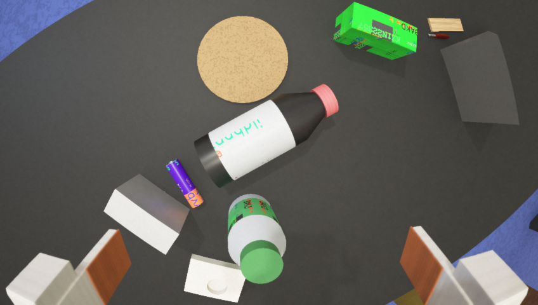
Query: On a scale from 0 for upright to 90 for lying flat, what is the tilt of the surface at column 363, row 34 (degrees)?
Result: 1 degree
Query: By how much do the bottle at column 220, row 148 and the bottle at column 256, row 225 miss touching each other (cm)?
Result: 2cm
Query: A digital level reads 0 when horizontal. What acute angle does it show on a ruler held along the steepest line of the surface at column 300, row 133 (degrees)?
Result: 32 degrees
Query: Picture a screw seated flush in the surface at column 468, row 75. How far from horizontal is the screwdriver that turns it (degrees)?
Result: 0 degrees
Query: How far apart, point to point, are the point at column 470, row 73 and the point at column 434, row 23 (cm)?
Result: 8cm
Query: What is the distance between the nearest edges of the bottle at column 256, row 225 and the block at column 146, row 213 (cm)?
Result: 4cm
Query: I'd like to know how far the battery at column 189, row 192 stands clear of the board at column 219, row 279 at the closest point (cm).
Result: 6cm
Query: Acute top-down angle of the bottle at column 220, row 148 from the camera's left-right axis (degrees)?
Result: 28 degrees
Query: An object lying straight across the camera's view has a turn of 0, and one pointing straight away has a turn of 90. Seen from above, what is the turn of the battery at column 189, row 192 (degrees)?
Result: 61 degrees
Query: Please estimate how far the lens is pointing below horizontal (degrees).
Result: 79 degrees
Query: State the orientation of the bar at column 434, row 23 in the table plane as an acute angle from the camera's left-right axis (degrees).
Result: 14 degrees
